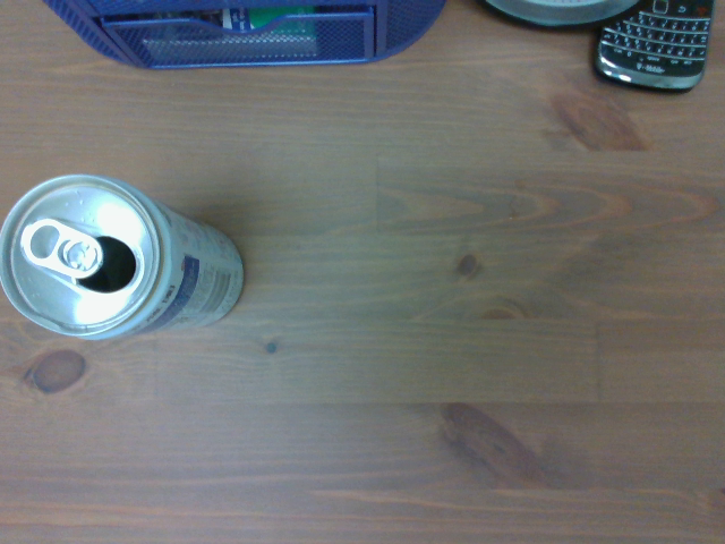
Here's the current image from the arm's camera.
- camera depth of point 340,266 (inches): 15
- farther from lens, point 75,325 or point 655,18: point 655,18
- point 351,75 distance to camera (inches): 15
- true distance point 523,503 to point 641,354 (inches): 4
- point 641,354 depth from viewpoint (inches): 15
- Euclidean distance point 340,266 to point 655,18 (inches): 8
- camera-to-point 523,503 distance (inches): 14
